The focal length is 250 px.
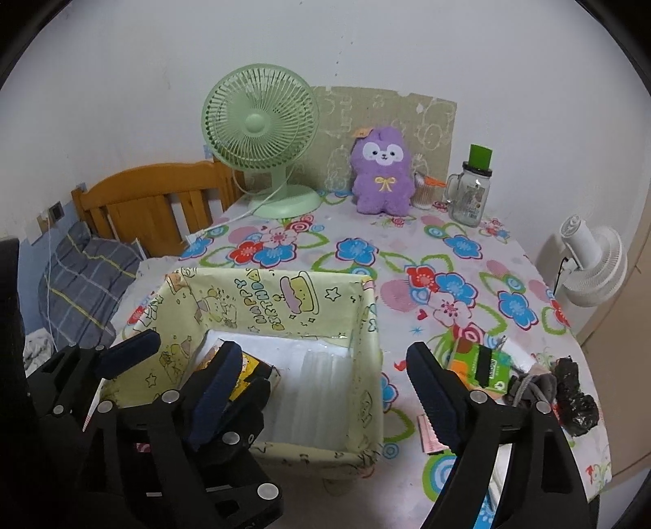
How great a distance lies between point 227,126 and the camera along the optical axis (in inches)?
14.31

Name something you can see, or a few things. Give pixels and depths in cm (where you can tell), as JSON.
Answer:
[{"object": "clear foam sheet", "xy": [322, 387]}, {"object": "flowered table", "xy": [468, 261], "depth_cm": 39.7}]

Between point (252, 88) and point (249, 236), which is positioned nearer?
point (252, 88)

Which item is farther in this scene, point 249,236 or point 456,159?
point 456,159

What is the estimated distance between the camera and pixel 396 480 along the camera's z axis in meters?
0.157

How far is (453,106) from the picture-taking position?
0.450 metres

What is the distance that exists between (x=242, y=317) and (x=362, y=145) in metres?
0.461

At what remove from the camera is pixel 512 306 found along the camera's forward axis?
30.8 cm

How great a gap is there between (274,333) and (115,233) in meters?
1.060

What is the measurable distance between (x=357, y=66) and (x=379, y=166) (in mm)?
272

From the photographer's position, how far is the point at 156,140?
57.7 cm

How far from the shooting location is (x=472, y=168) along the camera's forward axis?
430 mm

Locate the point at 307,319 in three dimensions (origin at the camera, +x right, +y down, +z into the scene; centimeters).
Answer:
(-1.6, 3.9, 24.1)

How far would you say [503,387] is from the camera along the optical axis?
0.626ft

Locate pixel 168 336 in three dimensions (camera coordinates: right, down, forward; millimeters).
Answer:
(-148, 56, 202)

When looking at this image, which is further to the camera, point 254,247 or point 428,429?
point 254,247

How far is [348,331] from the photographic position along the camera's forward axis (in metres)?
0.248

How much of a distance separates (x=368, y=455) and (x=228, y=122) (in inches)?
19.11
